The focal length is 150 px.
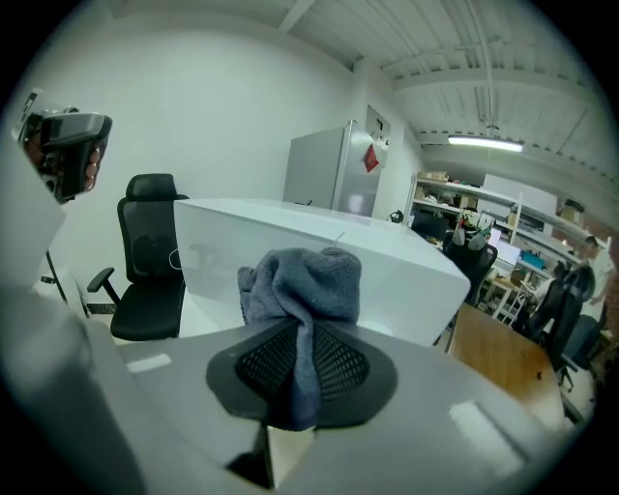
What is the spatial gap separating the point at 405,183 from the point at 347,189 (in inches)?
92.57

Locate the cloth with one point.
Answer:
(305, 286)

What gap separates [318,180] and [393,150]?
4.748ft

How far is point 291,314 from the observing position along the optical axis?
100mm

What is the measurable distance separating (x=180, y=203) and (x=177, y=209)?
2.4 cm

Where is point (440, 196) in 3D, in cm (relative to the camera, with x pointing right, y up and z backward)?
(284.8, 106.3, -243.6)

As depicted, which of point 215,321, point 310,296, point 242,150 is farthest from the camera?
point 242,150

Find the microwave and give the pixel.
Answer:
(386, 271)

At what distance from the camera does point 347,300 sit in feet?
0.335

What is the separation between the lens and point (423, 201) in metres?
2.337

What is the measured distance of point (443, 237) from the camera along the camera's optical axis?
6.309 ft

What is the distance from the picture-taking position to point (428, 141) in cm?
206.4

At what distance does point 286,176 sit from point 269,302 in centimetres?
115.4

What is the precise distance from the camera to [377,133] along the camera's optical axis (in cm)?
127.5

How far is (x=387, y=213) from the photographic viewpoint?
6.155 ft

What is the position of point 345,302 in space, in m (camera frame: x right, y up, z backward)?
(0.027, -0.042, -0.102)

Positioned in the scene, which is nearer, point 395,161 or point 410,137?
point 395,161

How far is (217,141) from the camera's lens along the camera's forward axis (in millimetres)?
809

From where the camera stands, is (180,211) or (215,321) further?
(215,321)
